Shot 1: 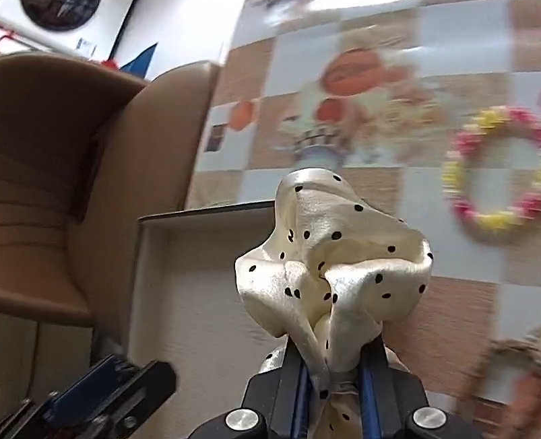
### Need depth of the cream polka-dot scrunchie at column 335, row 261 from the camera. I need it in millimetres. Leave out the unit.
108

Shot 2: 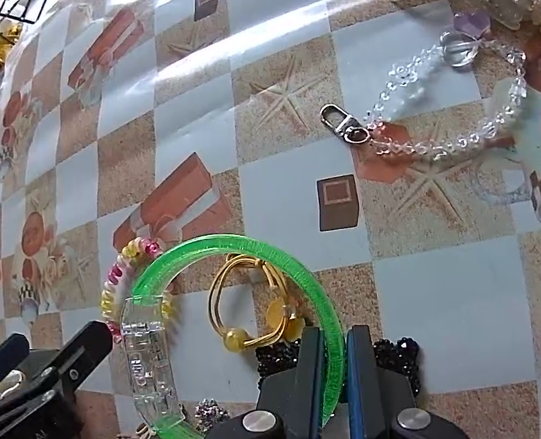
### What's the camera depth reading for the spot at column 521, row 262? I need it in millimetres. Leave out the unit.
149

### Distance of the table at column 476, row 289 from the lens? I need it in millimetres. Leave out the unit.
158

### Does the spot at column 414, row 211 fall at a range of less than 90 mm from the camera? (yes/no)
no

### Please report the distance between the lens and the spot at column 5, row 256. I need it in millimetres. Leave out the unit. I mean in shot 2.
382

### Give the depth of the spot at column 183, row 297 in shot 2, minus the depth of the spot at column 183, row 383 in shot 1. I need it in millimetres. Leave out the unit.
-74

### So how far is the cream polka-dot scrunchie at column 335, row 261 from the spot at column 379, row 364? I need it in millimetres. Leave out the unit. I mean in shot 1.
30

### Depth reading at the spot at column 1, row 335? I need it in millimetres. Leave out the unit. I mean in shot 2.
377

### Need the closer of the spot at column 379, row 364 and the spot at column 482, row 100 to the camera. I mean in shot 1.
spot at column 379, row 364

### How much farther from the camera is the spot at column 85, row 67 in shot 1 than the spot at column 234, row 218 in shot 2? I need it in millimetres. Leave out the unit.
488

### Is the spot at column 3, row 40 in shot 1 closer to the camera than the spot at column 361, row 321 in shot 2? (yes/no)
no

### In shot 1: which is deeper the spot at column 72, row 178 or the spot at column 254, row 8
spot at column 72, row 178

